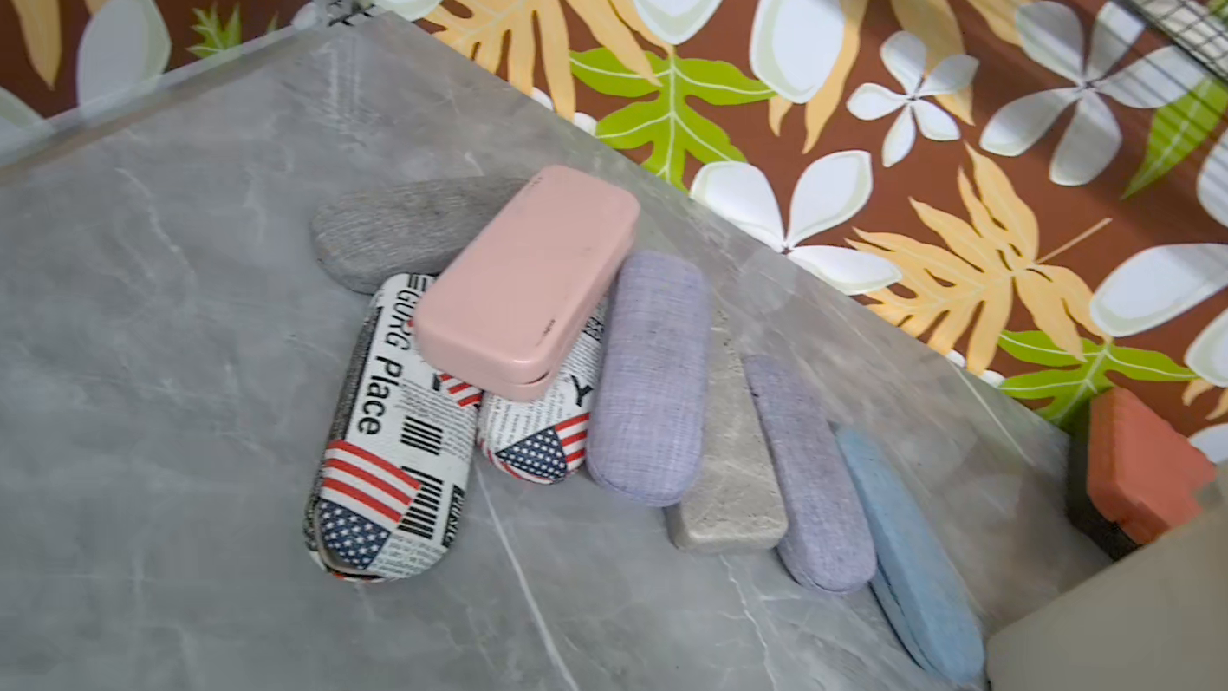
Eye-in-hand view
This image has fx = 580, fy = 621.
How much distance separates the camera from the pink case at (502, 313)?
The pink case at (502, 313) sits about 28.3 centimeters away.

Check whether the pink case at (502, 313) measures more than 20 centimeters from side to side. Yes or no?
no

